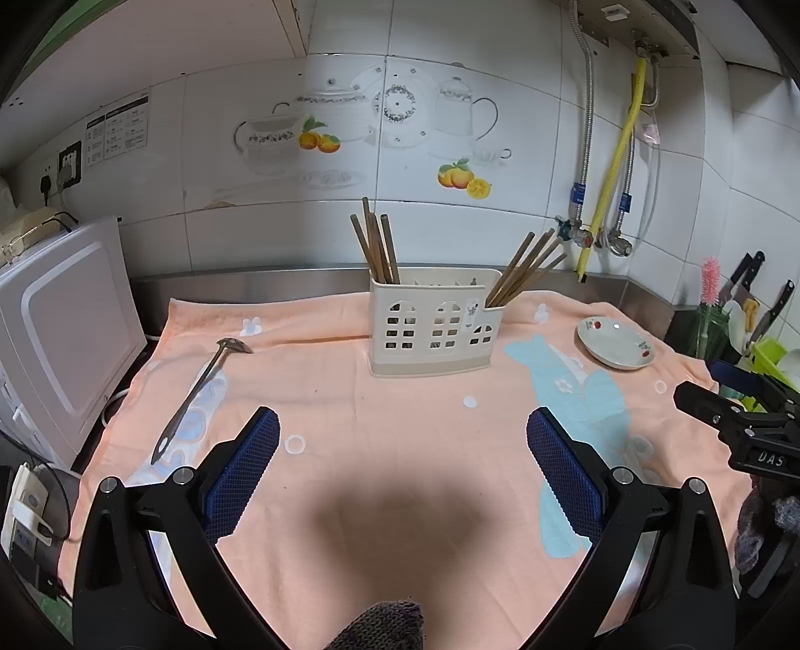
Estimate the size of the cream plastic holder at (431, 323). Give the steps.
Physical size ~ 15.7 cm
Edge pixels: (436, 267), (436, 375)
Apparent size = 375 - 267 = 108 px
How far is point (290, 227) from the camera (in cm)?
45.9
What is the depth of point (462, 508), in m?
0.262
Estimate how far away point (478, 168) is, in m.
0.467
